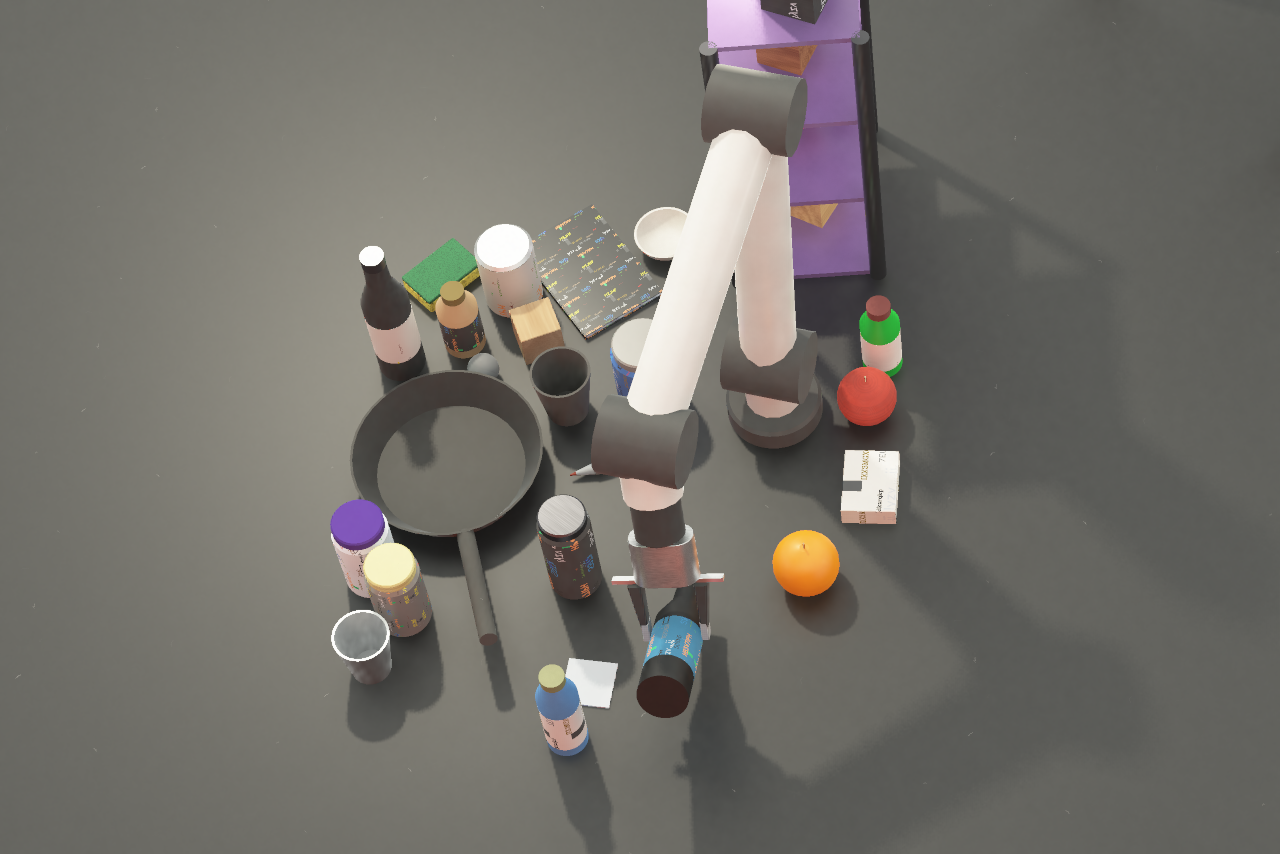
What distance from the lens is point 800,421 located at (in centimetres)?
411.1

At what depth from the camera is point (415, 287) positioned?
429.1 cm

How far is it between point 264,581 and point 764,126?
0.89 m

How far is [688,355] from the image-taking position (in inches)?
146.16

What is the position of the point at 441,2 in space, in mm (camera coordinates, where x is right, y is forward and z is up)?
(-270, 4574, 578)

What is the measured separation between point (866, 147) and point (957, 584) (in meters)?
0.53

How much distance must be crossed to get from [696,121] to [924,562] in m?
0.74

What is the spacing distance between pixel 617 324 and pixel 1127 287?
2.108 ft

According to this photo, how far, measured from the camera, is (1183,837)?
12.470 feet

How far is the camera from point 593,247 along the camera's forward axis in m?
4.32

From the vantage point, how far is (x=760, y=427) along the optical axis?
4112 mm

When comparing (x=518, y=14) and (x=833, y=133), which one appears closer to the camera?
(x=833, y=133)

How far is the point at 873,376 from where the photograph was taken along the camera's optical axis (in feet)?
13.45

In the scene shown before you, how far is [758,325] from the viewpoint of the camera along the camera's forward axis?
13.032 ft

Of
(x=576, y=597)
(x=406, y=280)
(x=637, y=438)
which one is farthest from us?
(x=406, y=280)

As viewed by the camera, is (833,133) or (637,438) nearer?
(637,438)

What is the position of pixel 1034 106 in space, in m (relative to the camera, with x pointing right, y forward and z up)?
(0.514, 4.375, 0.417)
